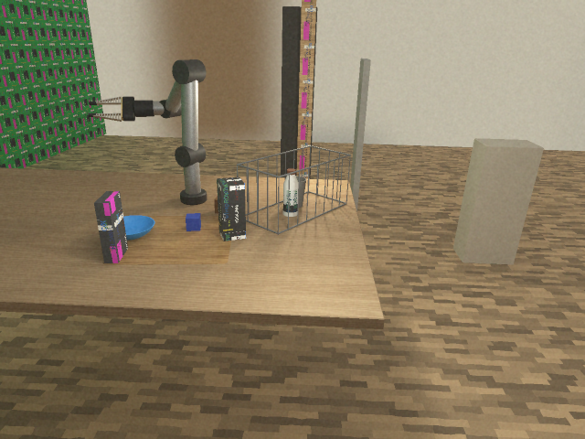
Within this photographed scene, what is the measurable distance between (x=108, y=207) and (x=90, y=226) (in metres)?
0.332

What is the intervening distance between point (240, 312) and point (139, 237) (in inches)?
18.70

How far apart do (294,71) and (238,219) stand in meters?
1.849

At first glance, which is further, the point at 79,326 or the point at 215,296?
the point at 79,326

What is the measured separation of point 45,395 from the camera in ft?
5.233

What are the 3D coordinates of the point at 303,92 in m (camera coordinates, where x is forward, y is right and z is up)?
(2.605, 0.071, 0.784)

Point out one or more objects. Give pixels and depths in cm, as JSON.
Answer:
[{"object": "box", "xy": [111, 226], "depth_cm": 106.7}, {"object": "block", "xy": [193, 221], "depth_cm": 129.5}, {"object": "bottle", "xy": [292, 194], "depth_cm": 140.0}]

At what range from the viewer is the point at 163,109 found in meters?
1.720

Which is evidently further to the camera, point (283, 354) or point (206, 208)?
point (283, 354)

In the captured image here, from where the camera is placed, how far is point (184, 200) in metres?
1.506

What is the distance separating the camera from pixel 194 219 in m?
1.292

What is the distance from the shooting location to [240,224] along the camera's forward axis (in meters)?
1.243

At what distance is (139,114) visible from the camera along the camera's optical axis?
5.603 ft

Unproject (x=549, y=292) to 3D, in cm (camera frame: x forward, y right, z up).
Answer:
(234.7, 143.6, -40.6)

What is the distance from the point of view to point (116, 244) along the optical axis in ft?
3.599

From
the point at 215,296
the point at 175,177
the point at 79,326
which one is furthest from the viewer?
the point at 79,326

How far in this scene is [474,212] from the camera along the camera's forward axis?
2499 millimetres

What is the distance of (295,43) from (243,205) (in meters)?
1.867
